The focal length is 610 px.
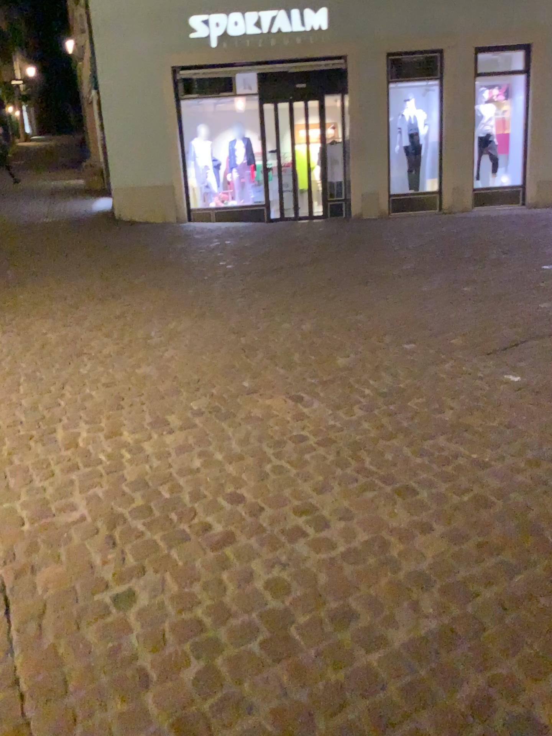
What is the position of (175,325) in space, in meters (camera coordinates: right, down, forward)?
(-0.75, -0.26, 4.59)

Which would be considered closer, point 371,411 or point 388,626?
point 388,626

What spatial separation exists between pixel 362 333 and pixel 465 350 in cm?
74

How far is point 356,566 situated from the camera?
2025 mm

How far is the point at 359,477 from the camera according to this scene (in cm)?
257

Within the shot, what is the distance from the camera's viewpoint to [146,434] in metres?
2.97

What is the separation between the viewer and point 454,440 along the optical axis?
288 centimetres

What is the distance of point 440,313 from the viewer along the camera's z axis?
482 centimetres

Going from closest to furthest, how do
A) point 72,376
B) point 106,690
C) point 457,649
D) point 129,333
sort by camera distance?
point 106,690, point 457,649, point 72,376, point 129,333

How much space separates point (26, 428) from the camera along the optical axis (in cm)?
303

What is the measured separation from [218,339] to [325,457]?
5.78ft

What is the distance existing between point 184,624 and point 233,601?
0.17 m

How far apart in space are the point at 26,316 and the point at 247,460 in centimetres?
288

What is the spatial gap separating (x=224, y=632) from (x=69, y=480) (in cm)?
112

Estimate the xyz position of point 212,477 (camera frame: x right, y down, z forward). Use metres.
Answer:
(-0.26, 0.50, 2.59)

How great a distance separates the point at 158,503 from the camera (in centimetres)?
241

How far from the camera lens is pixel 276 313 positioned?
487cm

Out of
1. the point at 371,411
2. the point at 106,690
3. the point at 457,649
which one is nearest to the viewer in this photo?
the point at 106,690

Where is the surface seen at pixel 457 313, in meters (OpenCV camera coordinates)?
(1.44, -0.37, 4.80)

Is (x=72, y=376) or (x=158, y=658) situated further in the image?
(x=72, y=376)

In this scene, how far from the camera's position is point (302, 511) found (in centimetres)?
234

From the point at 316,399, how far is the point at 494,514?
126 centimetres

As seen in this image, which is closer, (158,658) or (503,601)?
(158,658)
